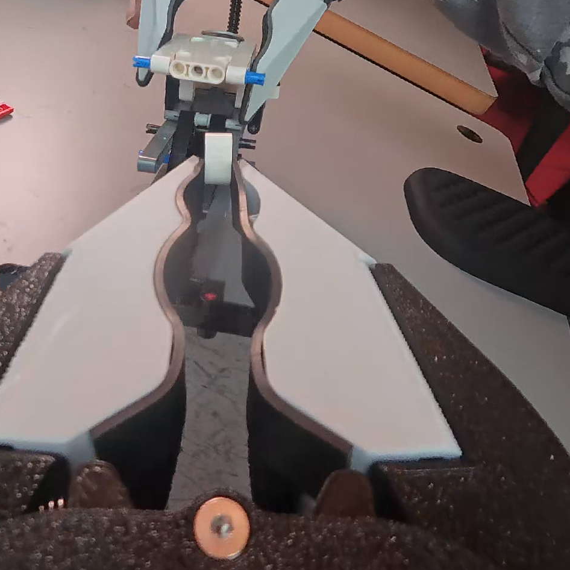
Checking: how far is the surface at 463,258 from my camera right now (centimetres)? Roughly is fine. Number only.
39
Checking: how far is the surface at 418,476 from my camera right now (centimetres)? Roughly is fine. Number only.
7
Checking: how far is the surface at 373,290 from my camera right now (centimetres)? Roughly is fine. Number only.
9
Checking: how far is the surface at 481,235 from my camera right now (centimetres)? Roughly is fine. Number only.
40
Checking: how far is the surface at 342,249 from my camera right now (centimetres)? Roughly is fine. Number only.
10
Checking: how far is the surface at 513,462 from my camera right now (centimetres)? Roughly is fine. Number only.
7
